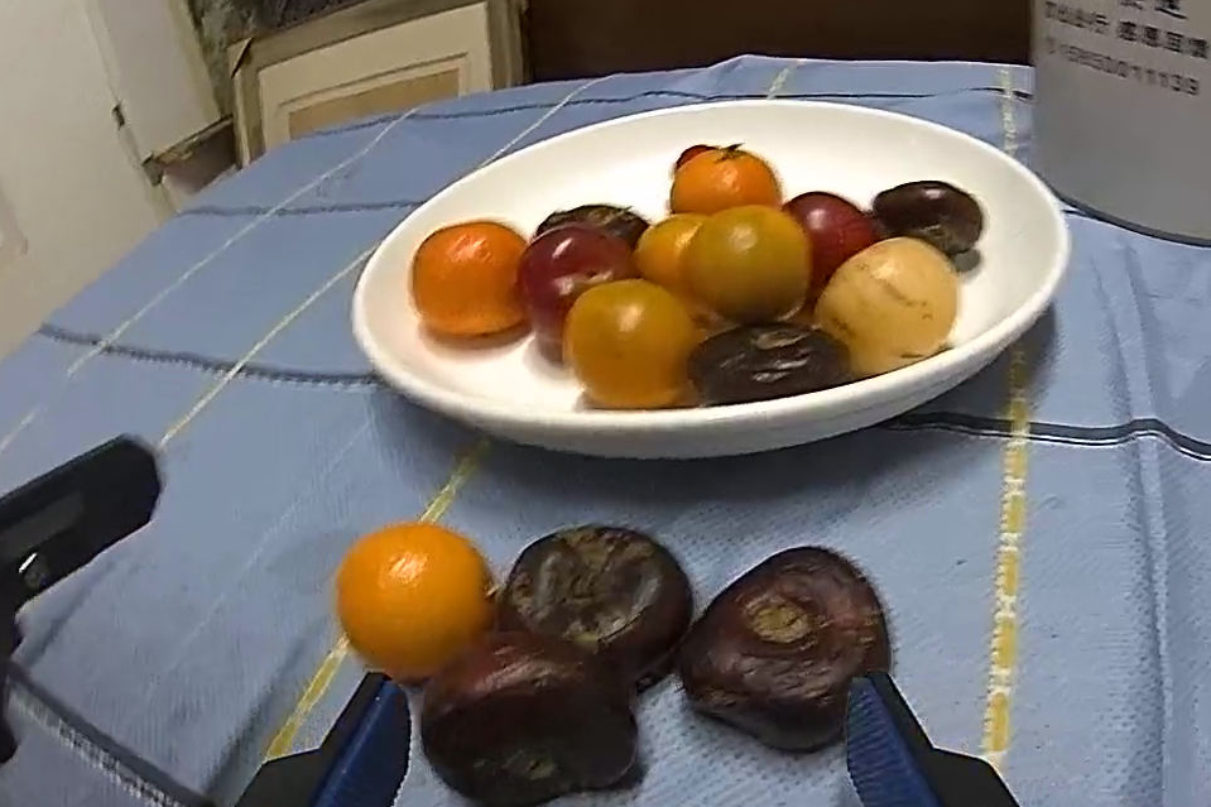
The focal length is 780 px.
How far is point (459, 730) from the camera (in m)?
0.132
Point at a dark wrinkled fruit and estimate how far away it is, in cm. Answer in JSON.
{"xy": [768, 663], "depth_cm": 14.6}
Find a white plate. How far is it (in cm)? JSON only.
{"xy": [1014, 253], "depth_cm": 24.1}
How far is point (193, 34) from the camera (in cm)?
117.9
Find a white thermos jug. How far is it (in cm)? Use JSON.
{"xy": [1204, 59], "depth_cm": 21.7}
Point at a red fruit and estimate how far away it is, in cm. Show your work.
Location: (565, 259)
Edges: (529, 317), (607, 233)
Span in pixels = sqrt((607 - 529)^2 + (317 - 233)^2) = 115 px
True span ≈ 3.6 cm
Distance = focal length * true span / span in pixels = 780 * 3.6 / 115 = 24.4 cm
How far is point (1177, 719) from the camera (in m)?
0.132
